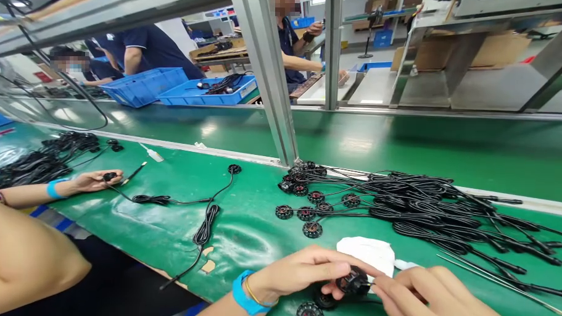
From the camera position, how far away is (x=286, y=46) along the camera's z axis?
1.19 metres

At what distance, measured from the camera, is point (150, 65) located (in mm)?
1558

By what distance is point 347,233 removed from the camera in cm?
36.9

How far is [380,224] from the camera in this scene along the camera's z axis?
37.4 centimetres

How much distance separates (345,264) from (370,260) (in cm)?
14.1

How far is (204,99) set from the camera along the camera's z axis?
3.557ft

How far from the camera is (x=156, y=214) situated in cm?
48.9

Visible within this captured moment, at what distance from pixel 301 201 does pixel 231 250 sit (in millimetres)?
199

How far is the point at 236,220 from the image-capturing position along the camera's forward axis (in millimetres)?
435

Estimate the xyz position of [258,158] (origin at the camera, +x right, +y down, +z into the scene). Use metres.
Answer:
(-0.072, 0.004, 0.614)

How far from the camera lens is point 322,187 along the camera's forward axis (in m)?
0.48

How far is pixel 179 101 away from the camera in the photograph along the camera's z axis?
1.14 metres

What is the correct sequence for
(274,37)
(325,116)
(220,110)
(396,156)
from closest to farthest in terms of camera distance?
(274,37) → (396,156) → (325,116) → (220,110)

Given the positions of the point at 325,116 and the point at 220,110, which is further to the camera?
the point at 220,110

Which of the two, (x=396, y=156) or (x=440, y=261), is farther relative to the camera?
(x=396, y=156)

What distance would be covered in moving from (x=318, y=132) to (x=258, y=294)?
2.136ft

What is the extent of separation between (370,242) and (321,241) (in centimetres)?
8.6

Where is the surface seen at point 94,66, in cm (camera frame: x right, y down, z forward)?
(-195.6, -126.0, 205.2)

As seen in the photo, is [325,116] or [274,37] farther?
[325,116]

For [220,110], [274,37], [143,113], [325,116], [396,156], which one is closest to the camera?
[274,37]

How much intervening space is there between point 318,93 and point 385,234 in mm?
1069

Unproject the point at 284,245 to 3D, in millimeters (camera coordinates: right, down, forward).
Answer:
(7, 226, 367)

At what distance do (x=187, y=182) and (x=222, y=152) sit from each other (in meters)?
0.18
